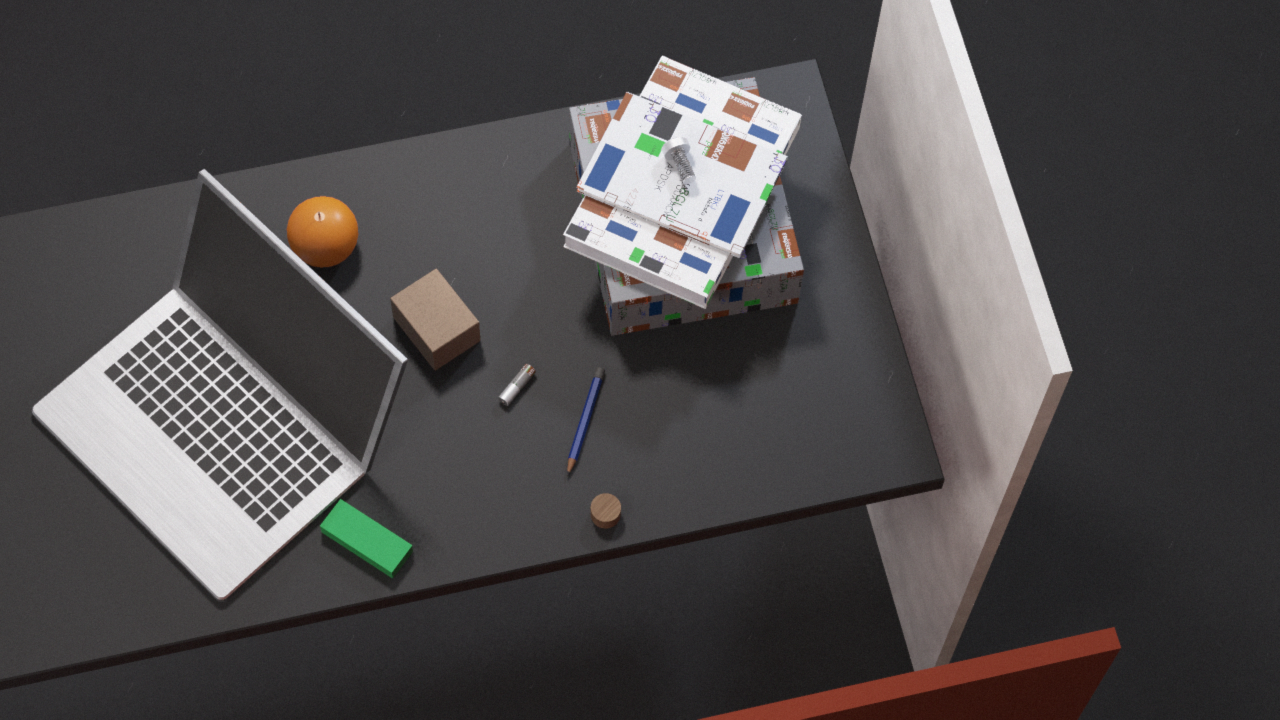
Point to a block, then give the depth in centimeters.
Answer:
(366,538), 274.8 centimeters

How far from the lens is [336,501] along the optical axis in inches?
109.41

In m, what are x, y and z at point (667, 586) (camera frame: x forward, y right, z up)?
(3.623, 0.038, -0.316)

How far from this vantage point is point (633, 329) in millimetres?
2869

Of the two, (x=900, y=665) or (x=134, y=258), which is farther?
(x=900, y=665)

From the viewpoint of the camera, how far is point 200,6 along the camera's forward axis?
13.113 feet

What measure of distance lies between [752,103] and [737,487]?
16.79 inches

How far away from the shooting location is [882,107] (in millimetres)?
3076

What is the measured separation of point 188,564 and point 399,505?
23.1 cm

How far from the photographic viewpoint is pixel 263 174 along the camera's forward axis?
2.947 m

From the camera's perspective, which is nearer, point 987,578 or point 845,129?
point 987,578

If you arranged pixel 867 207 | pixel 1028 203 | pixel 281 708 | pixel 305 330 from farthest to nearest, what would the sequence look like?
pixel 1028 203
pixel 281 708
pixel 867 207
pixel 305 330

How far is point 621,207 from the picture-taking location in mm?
2808

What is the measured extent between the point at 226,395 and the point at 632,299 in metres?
0.453

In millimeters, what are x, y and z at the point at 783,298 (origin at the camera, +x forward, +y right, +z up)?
(2874, 159, 68)

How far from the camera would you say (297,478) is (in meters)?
2.781

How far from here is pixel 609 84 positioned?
3.955 meters

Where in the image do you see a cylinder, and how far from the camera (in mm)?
[605,510], 2766 mm

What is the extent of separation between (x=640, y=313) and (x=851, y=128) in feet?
3.877
